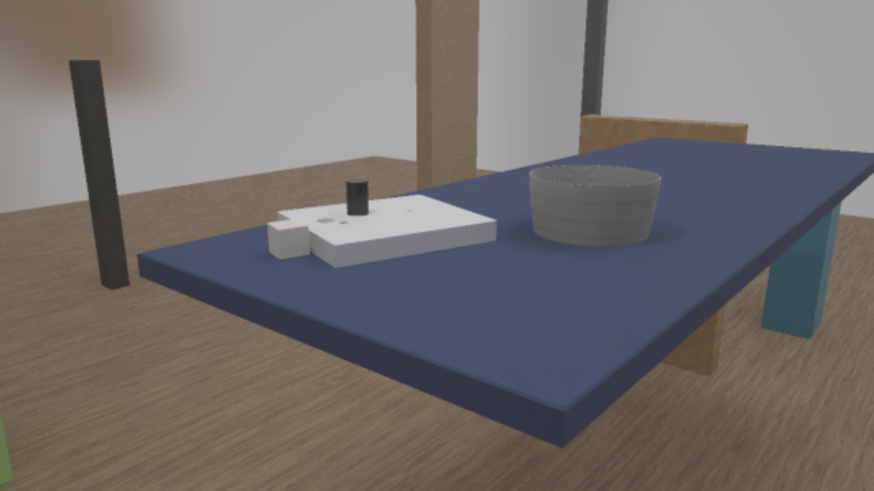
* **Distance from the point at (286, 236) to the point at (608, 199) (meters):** 0.368
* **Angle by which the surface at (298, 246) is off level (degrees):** 90
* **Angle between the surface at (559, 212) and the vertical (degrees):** 7
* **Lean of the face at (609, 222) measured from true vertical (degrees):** 7
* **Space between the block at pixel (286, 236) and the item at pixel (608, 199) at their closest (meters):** 0.280
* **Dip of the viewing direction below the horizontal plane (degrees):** 16
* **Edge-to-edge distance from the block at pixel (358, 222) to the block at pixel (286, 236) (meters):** 0.006
